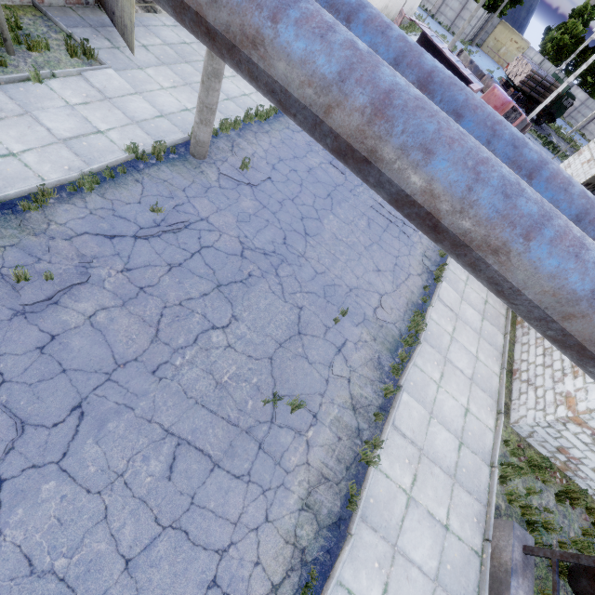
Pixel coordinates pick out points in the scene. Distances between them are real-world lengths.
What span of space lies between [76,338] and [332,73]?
18.5 feet

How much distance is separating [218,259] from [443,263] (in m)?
7.97

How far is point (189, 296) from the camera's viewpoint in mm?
6359

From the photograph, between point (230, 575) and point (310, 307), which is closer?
point (230, 575)

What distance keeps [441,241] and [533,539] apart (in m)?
8.09

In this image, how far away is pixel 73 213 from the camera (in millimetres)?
6184

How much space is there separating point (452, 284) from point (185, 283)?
920 cm

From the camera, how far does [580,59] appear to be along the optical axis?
148 feet

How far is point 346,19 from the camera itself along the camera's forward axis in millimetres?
2318

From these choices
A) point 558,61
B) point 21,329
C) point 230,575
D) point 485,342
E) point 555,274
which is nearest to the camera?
point 555,274

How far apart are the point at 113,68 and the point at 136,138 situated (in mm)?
3030

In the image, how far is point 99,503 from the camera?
425 cm

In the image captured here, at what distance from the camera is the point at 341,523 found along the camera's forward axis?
17.9 ft

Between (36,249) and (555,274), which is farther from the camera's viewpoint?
(36,249)

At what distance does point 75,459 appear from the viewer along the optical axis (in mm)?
4371

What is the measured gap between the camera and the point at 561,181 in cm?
231

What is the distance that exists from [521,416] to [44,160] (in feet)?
44.7

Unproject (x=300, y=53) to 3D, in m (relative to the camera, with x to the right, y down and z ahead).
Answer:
(0.02, -1.38, 1.68)

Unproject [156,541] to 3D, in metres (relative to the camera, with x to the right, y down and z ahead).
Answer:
(-2.04, 3.53, 4.30)

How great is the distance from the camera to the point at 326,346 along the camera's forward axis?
284 inches

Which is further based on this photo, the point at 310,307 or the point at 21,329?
the point at 310,307

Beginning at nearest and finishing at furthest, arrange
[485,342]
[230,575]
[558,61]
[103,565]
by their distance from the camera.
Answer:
1. [103,565]
2. [230,575]
3. [485,342]
4. [558,61]

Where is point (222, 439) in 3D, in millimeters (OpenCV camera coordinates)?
(-1326, 2511, 5270)
